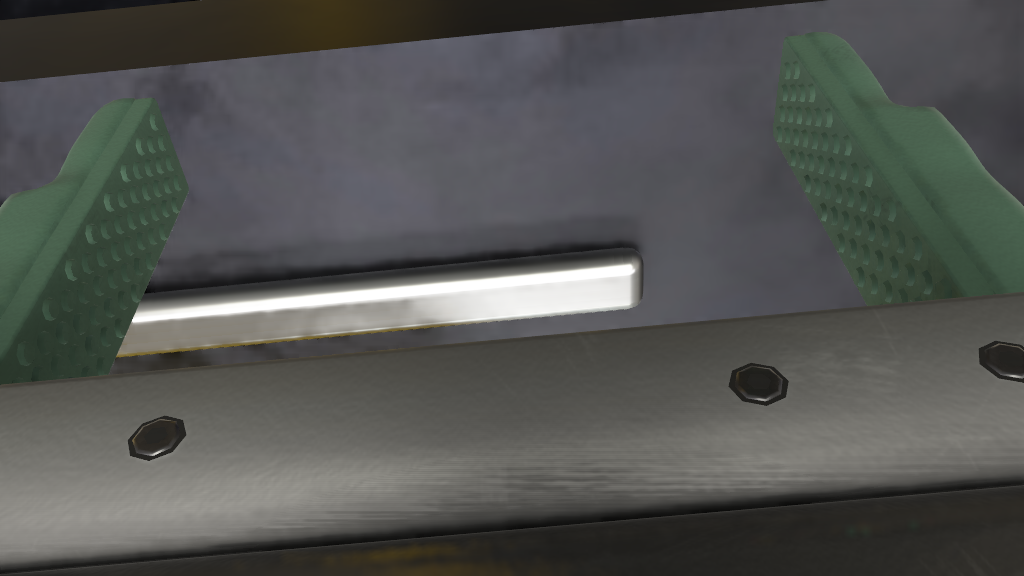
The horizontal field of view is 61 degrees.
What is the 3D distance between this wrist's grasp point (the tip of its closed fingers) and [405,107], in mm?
107

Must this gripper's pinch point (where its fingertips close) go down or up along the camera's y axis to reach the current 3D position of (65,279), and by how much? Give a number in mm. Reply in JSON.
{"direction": "down", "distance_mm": 31}

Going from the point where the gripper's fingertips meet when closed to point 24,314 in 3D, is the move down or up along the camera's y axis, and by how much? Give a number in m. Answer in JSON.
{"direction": "down", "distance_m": 0.035}

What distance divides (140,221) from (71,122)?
14.1 centimetres

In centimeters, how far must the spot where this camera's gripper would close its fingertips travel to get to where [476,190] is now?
12.2

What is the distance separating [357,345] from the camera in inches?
12.71

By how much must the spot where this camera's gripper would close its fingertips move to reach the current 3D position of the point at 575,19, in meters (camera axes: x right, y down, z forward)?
(0.025, -0.046, 0.092)

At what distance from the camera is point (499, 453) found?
6.9 centimetres

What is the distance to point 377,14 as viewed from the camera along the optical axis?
0.877ft

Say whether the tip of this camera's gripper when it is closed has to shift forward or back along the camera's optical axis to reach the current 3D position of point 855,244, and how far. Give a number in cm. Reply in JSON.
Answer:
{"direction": "back", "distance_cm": 3.2}

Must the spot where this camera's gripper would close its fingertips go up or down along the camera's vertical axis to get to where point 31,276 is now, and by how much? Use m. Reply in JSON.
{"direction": "down", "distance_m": 0.030}

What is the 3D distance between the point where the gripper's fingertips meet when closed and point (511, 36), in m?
0.098

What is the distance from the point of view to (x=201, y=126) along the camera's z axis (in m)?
0.263

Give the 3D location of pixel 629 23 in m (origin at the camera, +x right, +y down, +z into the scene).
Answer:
(0.034, -0.076, 0.250)

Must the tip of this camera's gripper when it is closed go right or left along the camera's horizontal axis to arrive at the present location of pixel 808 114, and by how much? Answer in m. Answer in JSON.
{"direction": "right", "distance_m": 0.056}

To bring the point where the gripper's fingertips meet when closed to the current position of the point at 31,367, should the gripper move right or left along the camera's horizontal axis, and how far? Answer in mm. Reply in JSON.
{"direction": "left", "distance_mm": 53}

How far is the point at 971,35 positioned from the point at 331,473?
25.6 cm

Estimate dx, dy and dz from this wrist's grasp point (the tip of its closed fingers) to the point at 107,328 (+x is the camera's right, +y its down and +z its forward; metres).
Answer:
(-0.052, 0.038, -0.032)

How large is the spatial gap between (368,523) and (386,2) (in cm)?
23.7

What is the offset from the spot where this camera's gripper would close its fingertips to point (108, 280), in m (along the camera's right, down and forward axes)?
(-0.054, 0.031, -0.029)
